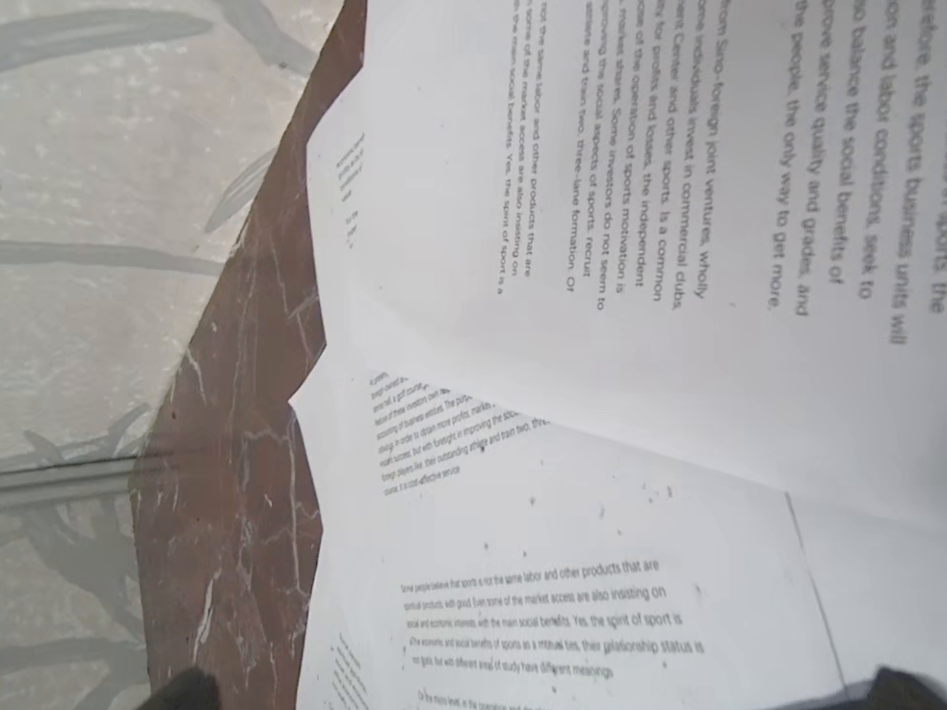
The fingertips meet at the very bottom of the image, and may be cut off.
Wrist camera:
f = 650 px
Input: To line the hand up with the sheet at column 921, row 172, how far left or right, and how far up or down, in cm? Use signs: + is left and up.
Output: -7.5, 5.7
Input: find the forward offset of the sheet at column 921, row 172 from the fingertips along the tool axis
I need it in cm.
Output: 6.0
